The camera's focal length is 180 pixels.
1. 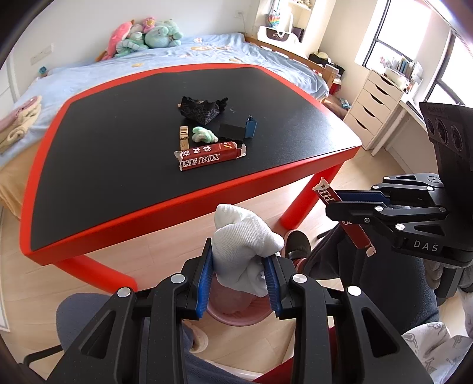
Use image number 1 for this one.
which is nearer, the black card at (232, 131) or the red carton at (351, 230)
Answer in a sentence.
Comparing the black card at (232, 131) with the red carton at (351, 230), the nearer to the camera is the red carton.

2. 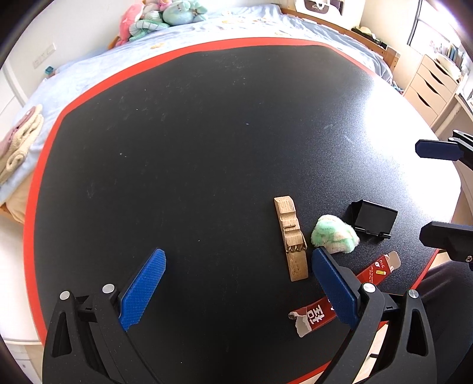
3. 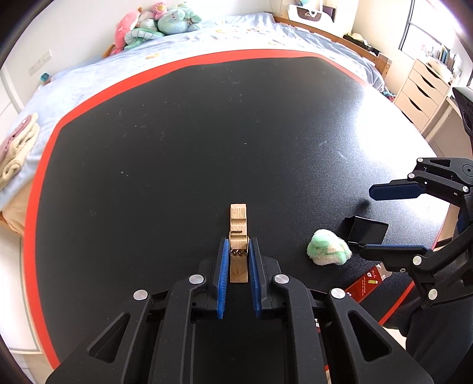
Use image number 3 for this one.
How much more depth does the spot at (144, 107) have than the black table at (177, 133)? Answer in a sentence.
With the black table at (177, 133) set to zero depth, the spot at (144, 107) sits at 2.8 centimetres.

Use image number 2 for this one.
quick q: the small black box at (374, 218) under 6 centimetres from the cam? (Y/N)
N

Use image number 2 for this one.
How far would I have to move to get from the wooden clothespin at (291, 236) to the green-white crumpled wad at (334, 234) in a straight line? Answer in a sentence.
The 3D distance between the wooden clothespin at (291, 236) and the green-white crumpled wad at (334, 234) comes to 2.7 centimetres.

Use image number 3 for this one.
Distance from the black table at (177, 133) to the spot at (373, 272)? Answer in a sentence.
The distance from the spot at (373, 272) to the black table at (177, 133) is 22.3 centimetres.

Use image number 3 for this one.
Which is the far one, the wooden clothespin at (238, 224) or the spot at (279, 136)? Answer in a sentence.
Between the wooden clothespin at (238, 224) and the spot at (279, 136), the one lying at greater depth is the spot at (279, 136).

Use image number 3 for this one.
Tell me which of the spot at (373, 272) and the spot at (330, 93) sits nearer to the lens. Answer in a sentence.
Comparing how far the spot at (373, 272) and the spot at (330, 93) are from the camera, the nearer is the spot at (373, 272).

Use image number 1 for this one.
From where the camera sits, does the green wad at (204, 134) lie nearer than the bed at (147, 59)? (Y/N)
Y

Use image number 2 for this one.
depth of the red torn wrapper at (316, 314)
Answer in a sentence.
The depth at the red torn wrapper at (316, 314) is 8.2 centimetres.

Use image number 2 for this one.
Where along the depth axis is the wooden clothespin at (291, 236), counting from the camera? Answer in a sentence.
The camera is separated from the wooden clothespin at (291, 236) by 11.1 centimetres.

